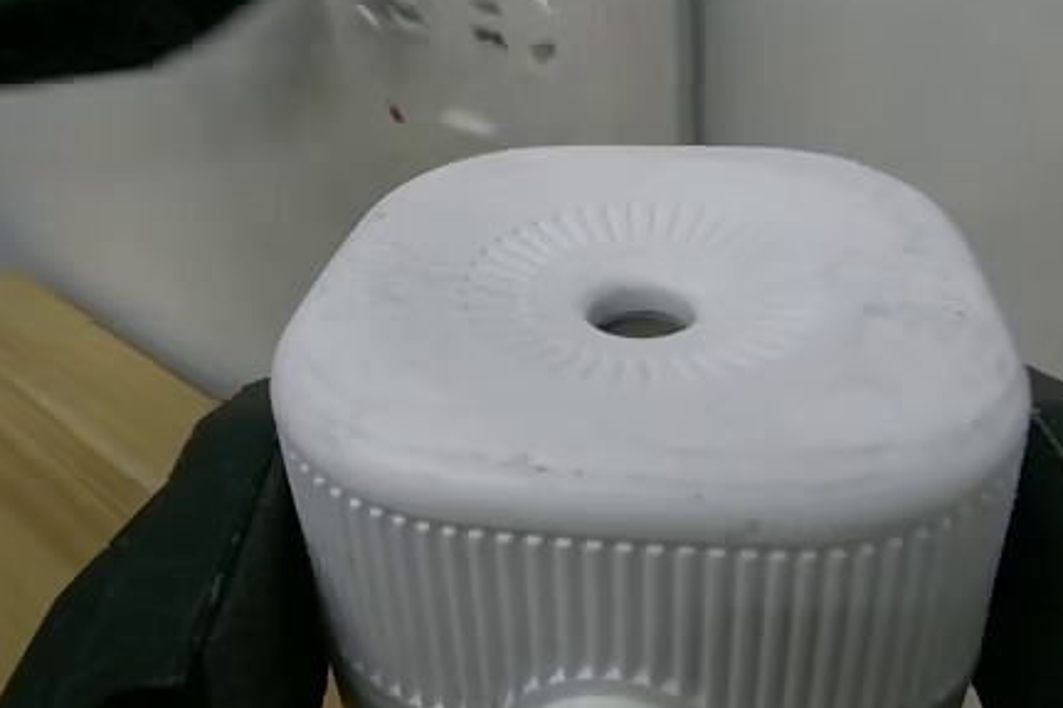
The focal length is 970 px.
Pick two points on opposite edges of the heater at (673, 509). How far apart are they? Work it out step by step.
Physical size ≈ 5.0 cm
Opposite edges: (297, 509), (1012, 509)
Size in the image = 1012 - 297 = 715 px
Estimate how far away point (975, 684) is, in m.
0.082
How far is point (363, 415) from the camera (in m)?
0.064
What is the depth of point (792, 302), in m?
0.076
